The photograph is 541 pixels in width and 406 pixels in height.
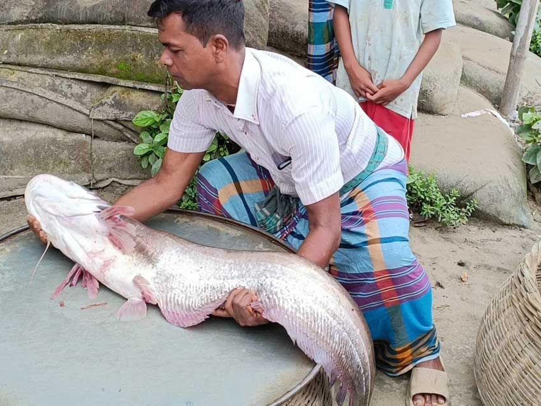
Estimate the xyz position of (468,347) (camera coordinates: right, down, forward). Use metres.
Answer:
(0.89, 0.65, 3.07)

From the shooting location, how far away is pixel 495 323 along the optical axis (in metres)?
2.56

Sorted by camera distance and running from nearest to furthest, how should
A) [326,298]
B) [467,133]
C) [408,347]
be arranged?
1. [326,298]
2. [408,347]
3. [467,133]

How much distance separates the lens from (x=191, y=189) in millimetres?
3785

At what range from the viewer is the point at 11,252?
2.23 metres

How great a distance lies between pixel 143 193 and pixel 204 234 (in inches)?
10.9

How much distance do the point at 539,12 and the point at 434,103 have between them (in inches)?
114

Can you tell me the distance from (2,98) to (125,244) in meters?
2.08

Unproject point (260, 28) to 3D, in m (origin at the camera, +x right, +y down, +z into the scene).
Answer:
(-0.06, -0.97, 3.76)

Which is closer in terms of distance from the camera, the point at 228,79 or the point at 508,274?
the point at 228,79

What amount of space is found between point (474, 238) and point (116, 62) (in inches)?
89.7

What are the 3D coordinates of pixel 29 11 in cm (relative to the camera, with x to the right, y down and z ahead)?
(-135, -107, 375)

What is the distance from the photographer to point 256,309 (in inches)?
74.7

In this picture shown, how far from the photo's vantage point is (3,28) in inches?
148

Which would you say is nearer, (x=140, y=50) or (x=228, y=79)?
(x=228, y=79)

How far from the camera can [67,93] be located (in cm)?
378

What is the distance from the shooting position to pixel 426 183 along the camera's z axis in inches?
159

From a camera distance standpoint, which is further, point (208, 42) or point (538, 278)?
point (538, 278)

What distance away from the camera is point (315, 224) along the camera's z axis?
2.26m

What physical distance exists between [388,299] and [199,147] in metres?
0.92

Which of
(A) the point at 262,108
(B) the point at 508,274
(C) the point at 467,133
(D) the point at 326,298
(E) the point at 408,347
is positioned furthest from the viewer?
(C) the point at 467,133

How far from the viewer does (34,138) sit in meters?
3.80

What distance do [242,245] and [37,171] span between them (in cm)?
197
